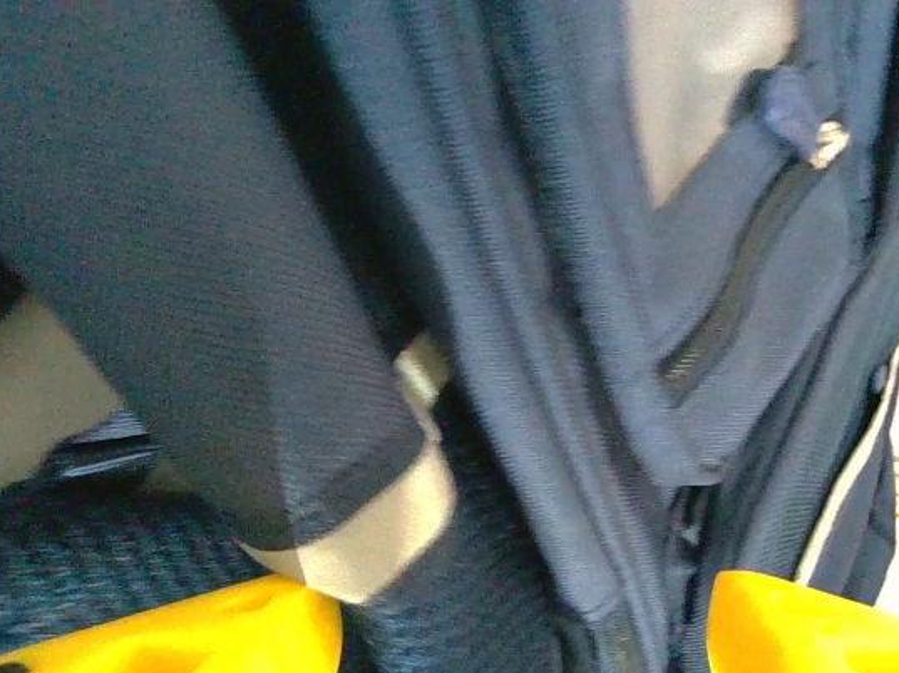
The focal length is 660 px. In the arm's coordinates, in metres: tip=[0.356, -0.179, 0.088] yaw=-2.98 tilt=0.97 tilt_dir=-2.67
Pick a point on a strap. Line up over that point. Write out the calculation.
Strap: at (379, 528)
Going straight down, the gripper lands at: (474, 582)
Gap right in the picture ≈ -0.017 m
Gap up in the picture ≈ 0.016 m
Picture right, in the arm's axes = (cos(yaw), sin(yaw)) = (cos(-2.98), sin(-2.98)) = (-0.987, -0.161)
Picture up, in the arm's axes = (-sin(yaw), cos(yaw)) = (0.161, -0.987)
Move = gap right × picture right + gap up × picture up = -0.017 × (-0.987, -0.161) + 0.016 × (0.161, -0.987) = (0.019, -0.013) m
Goal = tip + move = (0.356, -0.179) + (0.019, -0.013) = (0.375, -0.192) m
Distance to move = √(0.019² + (-0.013)²) = 0.023 m
Lined up before moving (within 0.02 m)? 0.023 ≥ 0.02, so no
